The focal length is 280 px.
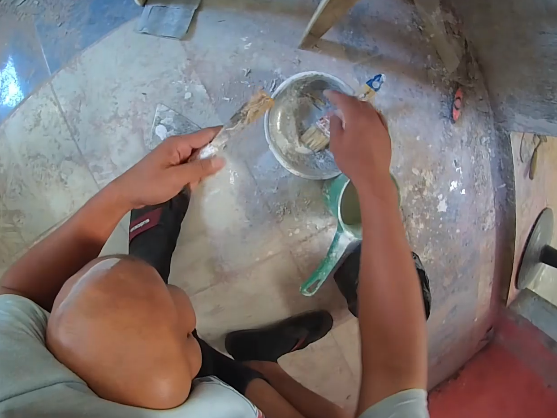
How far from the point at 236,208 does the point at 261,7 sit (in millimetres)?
433

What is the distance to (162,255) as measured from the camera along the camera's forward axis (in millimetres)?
502

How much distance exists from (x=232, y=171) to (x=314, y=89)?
0.773 feet

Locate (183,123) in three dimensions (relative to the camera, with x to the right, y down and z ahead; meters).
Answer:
(-0.184, -0.166, 0.496)

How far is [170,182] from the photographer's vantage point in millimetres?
297

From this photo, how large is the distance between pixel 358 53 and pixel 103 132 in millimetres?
580

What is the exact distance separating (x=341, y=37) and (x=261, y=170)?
34.4 centimetres

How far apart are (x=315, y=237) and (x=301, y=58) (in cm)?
39.3

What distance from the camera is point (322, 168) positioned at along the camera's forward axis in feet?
1.811

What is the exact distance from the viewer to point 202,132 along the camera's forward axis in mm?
314

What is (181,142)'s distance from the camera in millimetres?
307

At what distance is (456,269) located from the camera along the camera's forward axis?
31.03 inches

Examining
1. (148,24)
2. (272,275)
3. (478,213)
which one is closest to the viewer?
(148,24)

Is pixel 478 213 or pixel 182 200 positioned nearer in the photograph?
pixel 182 200

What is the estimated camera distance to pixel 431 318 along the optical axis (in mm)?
828

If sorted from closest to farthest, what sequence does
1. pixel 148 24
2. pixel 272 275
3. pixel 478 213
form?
pixel 148 24 < pixel 272 275 < pixel 478 213

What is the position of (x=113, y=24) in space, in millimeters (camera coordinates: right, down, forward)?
(-336, -380, 399)

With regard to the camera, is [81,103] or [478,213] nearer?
[81,103]

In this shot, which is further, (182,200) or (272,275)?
(272,275)

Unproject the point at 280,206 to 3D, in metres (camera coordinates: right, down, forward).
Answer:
(0.004, -0.005, 0.586)

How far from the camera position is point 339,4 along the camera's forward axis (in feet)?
1.106

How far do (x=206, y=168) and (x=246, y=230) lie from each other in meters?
0.289

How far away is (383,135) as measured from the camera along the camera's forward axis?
1.151ft
